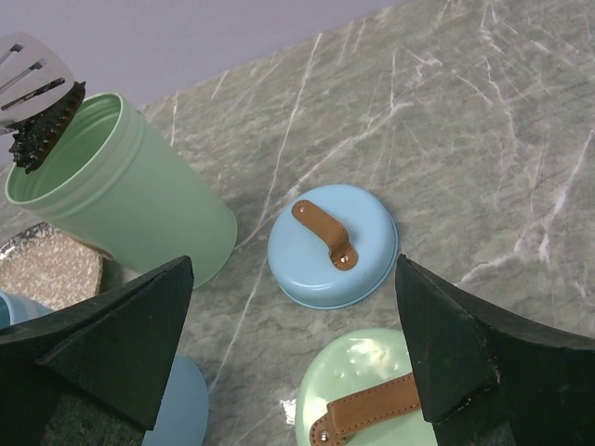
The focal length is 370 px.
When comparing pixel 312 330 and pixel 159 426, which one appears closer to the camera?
pixel 159 426

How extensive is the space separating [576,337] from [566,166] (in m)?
0.256

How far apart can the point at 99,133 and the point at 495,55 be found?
38.3 centimetres

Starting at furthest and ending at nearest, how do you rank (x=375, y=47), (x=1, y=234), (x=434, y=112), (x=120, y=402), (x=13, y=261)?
1. (x=1, y=234)
2. (x=13, y=261)
3. (x=375, y=47)
4. (x=434, y=112)
5. (x=120, y=402)

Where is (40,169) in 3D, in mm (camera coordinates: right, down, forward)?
(-214, -42, 292)

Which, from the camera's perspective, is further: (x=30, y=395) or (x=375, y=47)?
(x=375, y=47)

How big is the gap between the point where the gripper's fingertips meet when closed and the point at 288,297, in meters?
0.163

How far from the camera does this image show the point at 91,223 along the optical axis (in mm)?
258

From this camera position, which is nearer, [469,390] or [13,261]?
[469,390]

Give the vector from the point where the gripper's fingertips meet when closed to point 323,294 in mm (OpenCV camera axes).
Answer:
(19, 36, 125)

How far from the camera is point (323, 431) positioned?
0.216 m

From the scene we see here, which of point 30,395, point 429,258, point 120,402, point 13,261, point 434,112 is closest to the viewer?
point 30,395

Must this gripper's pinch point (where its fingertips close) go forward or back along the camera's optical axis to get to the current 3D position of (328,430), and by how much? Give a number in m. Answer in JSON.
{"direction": "forward", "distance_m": 0.066}

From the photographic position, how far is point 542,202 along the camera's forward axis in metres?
0.266

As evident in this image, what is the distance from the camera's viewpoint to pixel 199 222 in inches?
12.35

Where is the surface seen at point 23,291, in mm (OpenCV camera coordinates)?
(-341, 85, 438)

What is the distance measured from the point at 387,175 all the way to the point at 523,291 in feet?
0.481

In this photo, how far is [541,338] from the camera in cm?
6.8

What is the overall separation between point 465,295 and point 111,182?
234 mm

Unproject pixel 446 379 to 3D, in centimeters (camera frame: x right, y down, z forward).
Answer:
(3.7, 4.1, 9.4)

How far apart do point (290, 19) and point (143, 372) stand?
504mm

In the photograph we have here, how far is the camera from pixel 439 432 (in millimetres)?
99

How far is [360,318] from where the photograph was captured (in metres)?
0.272

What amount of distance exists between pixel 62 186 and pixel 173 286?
15.6 centimetres

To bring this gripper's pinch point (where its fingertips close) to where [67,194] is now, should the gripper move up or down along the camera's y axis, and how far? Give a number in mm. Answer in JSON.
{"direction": "up", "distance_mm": 36}

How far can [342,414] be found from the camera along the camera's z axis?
0.669 ft

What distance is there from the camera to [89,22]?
498 millimetres
